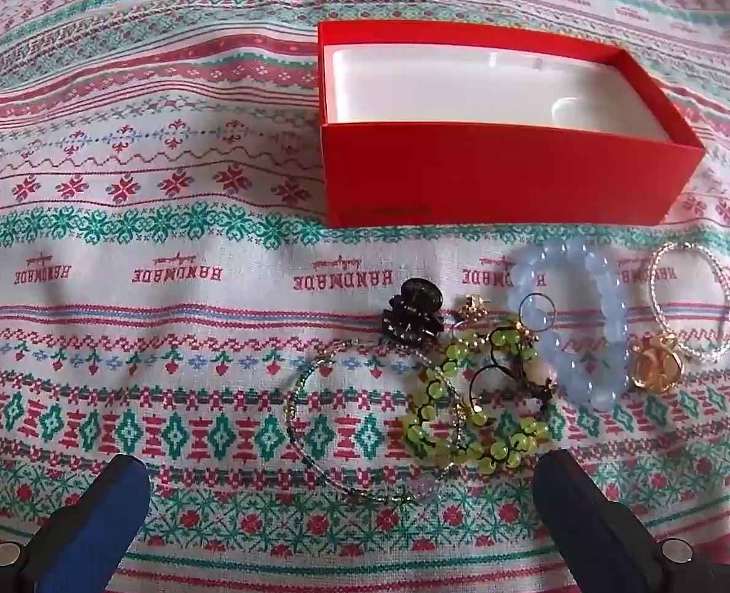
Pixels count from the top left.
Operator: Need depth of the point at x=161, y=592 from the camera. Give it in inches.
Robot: 4.4
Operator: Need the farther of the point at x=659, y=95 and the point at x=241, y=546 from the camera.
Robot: point at x=659, y=95
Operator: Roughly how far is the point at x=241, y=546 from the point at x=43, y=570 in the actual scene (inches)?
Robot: 3.3
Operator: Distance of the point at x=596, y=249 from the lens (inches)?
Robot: 7.6
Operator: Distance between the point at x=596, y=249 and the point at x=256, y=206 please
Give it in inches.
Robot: 6.4
